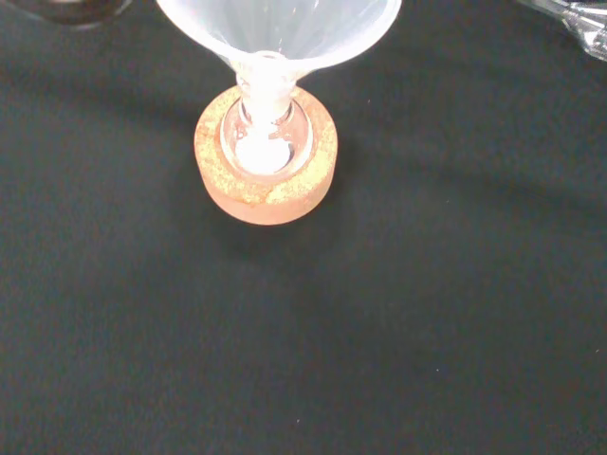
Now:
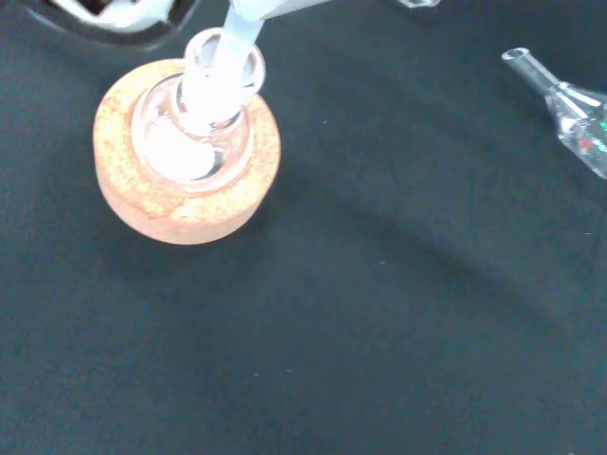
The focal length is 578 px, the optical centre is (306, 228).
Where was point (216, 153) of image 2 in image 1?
[290, 145]
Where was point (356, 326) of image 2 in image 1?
[438, 256]
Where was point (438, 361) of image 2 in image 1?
[519, 269]
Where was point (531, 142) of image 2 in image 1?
[559, 64]
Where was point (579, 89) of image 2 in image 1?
[590, 5]
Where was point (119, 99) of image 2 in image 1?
[207, 126]
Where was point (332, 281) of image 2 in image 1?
[408, 225]
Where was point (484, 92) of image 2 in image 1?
[504, 34]
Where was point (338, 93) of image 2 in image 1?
[374, 73]
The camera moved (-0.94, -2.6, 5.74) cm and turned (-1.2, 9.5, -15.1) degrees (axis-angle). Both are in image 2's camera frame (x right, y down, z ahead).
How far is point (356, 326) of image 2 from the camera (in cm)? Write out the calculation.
In image 1: (438, 256)
Lens distortion: small
Corrected for the turn = (438, 256) rotated by (1.2, -9.5, 15.1) degrees = (331, 264)
Disparity in y = 264 − 326 = -62 px
Pixels from centre = 264 − 228 = 36 px
Depth = (focal length × move down − pixels from centre × move ahead) ÷ disparity = (578 × (-2.6) − 36 × 5.74) ÷ (-62) = (-1502.8 − 206.64) ÷ (-62) = -1709.44 ÷ (-62) = 27.6 cm
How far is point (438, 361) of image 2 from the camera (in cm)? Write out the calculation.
In image 1: (519, 269)
Lens distortion: small
Corrected for the turn = (519, 269) rotated by (1.2, -9.5, 15.1) degrees = (401, 295)
Disparity in y = 295 − 361 = -66 px
Pixels from centre = 295 − 228 = 67 px
Depth = (focal length × move down − pixels from centre × move ahead) ÷ disparity = (578 × (-2.6) − 67 × 5.74) ÷ (-66) = (-1502.8 − 384.58) ÷ (-66) = -1887.38 ÷ (-66) = 28.6 cm
